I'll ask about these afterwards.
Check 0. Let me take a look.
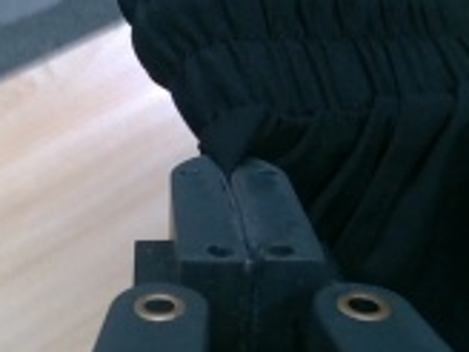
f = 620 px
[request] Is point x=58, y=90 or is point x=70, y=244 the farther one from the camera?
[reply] Point x=58, y=90.
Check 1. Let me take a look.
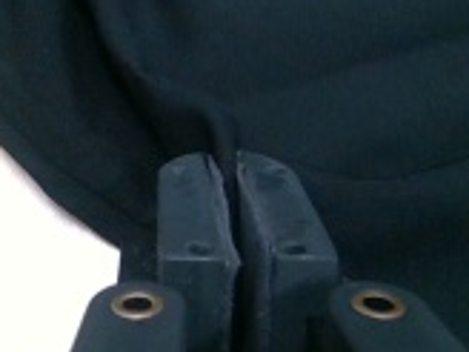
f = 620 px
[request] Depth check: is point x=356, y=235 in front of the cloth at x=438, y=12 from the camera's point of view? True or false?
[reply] True.
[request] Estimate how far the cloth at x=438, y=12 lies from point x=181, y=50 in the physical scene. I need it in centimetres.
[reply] ~5.3 cm.
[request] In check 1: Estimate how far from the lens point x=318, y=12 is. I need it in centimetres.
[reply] ~12.5 cm.
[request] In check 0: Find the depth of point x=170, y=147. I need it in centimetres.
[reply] ~34.3 cm.
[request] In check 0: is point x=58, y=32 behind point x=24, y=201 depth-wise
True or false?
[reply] True.
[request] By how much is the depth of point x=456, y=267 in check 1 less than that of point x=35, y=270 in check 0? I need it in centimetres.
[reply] 18.5 cm.
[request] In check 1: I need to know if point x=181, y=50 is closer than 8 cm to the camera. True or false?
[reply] False.
